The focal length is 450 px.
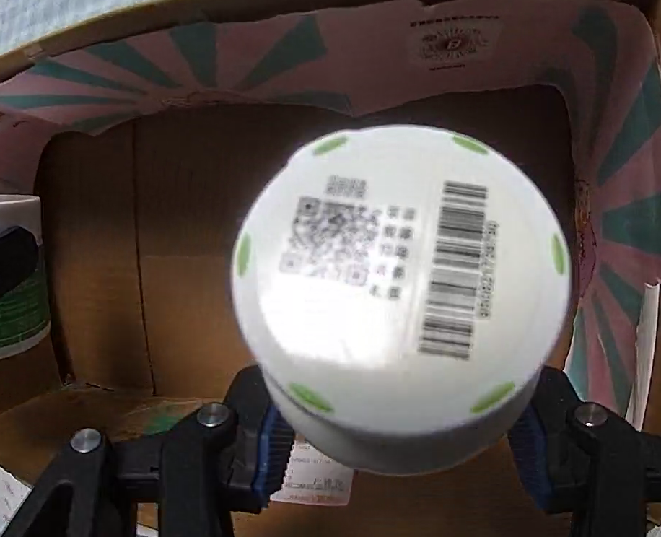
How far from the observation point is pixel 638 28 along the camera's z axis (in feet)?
0.277

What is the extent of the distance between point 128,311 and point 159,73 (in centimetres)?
13.5

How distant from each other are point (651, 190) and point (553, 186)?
7.6cm

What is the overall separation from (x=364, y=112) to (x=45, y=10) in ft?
0.827

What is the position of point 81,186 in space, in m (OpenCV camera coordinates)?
(-0.146, -0.042, 0.224)

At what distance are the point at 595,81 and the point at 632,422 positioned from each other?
0.384 feet

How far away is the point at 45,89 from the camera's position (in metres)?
0.144

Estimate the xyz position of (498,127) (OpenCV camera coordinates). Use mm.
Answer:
(71, -60, 172)

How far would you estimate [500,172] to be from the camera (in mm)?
68

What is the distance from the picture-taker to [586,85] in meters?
0.133

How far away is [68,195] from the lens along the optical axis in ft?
0.743

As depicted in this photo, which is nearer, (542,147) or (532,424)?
(532,424)

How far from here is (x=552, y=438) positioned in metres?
0.073

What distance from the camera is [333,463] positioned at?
15.6 cm

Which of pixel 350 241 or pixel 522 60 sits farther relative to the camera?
pixel 522 60

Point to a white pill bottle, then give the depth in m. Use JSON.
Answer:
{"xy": [400, 310], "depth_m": 0.061}

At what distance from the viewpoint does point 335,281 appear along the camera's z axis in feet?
0.208

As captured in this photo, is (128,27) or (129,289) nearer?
(128,27)
